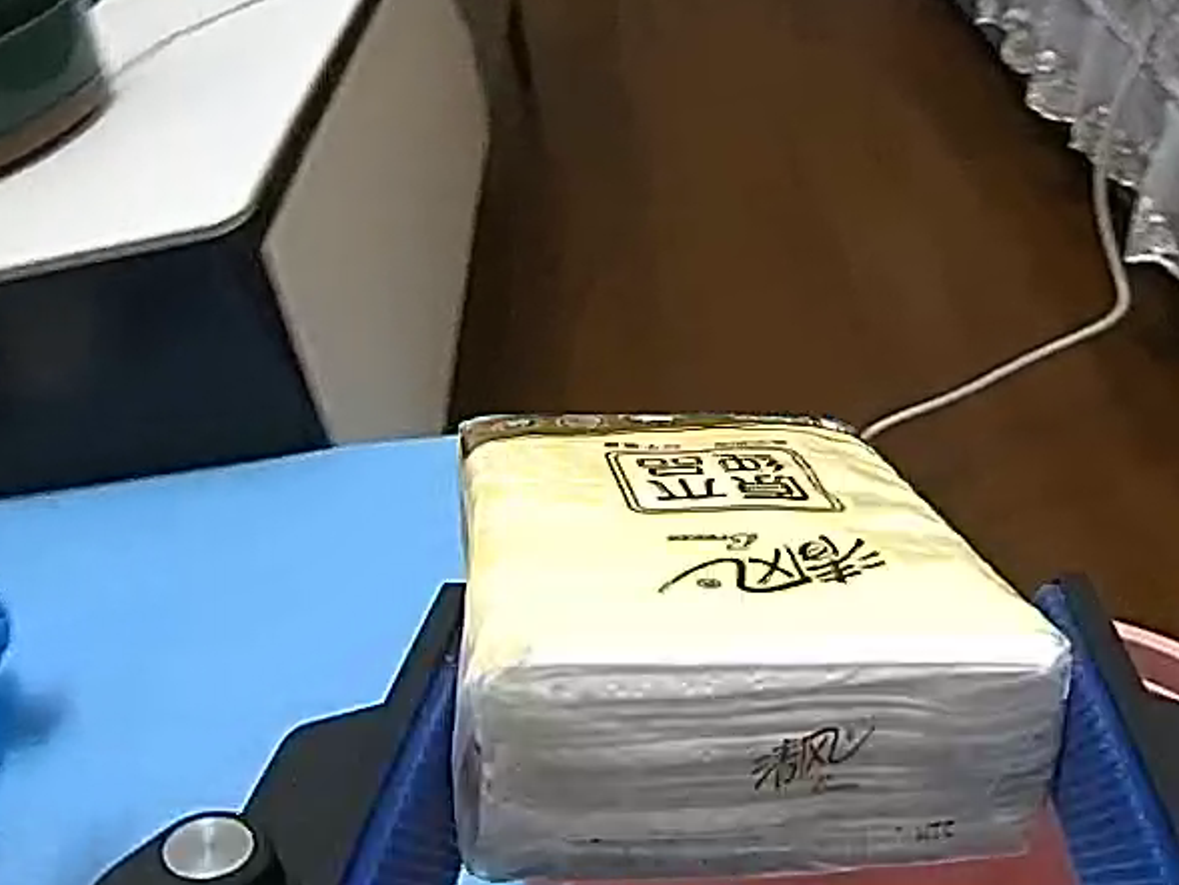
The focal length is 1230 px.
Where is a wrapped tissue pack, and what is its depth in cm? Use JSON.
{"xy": [745, 635], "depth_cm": 10.2}
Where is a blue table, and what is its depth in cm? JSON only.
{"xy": [205, 605], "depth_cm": 37.6}
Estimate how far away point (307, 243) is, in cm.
46.1
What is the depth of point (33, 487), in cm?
42.9
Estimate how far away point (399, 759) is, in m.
0.090
